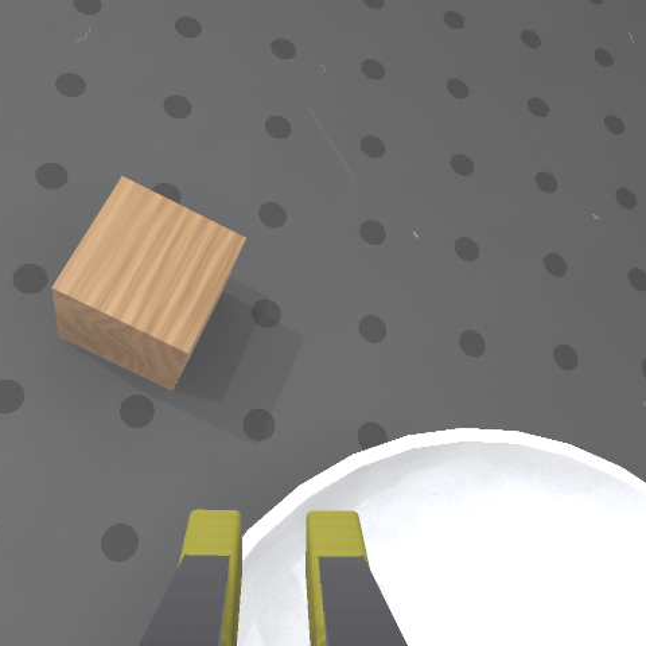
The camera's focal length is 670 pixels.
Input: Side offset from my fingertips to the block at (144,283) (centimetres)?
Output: 3.4 centimetres to the left
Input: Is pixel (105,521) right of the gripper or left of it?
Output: left
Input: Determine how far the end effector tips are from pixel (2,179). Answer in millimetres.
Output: about 158 millimetres
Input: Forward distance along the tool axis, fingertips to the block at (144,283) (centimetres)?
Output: about 7.0 centimetres
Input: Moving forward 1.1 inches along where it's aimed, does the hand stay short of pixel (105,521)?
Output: yes
